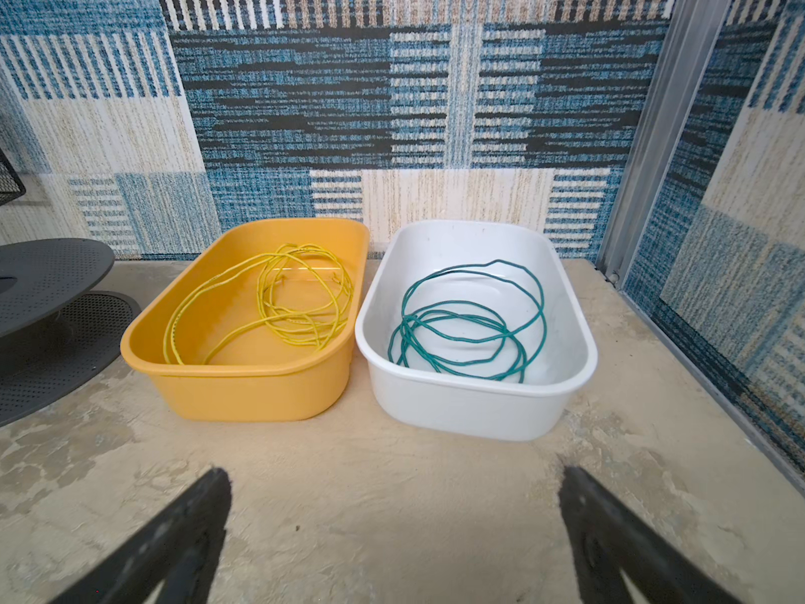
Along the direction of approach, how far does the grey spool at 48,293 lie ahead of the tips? 19.5 centimeters.
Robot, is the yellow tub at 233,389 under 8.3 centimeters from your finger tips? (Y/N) N.
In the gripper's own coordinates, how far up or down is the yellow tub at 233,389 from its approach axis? Down by 6.3 centimeters.
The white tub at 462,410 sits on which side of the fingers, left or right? Right.
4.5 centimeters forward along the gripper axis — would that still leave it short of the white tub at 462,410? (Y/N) Y.
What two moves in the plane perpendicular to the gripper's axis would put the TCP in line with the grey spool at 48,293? Left by 28.6 centimeters; down by 3.6 centimeters.
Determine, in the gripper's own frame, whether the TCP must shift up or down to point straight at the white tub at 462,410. Down.
